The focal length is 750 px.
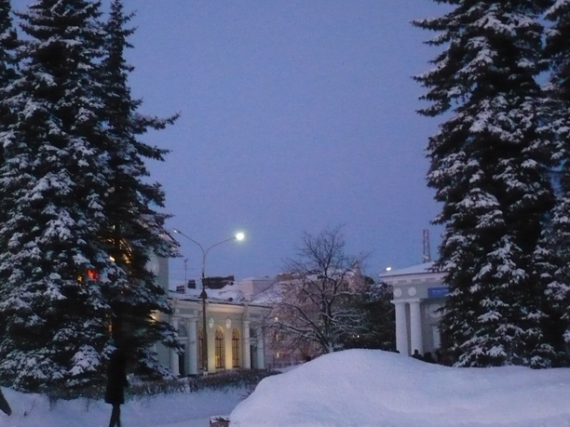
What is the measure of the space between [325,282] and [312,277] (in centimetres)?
312

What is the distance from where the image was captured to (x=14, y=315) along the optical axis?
73.8 feet

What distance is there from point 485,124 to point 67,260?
1306 centimetres

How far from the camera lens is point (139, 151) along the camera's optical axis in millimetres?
28757

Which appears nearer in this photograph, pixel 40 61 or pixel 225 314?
pixel 40 61

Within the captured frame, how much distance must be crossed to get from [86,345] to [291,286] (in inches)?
904

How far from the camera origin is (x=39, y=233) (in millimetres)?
23488

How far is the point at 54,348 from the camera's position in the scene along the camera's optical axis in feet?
73.7

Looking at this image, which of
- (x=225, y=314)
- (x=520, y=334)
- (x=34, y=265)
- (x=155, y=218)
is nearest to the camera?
(x=520, y=334)

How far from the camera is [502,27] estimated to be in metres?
20.6

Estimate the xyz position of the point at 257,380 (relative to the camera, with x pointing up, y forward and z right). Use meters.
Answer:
(-7.16, 32.33, -1.18)

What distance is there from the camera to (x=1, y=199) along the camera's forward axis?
2497 cm

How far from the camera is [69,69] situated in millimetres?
25273

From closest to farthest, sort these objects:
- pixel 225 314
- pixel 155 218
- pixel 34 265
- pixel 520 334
pixel 520 334 < pixel 34 265 < pixel 155 218 < pixel 225 314

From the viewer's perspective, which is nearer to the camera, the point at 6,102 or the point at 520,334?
the point at 520,334

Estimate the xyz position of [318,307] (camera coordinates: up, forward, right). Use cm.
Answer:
(-516, 4119, 182)

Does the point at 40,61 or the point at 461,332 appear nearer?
the point at 461,332

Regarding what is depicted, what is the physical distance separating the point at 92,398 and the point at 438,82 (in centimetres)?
1380

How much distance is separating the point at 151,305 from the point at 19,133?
293 inches

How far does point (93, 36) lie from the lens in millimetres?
25731

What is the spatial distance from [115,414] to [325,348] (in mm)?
21088

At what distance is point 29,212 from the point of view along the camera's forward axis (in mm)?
23424

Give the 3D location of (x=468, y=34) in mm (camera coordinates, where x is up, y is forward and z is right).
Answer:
(5209, 21573, 5359)
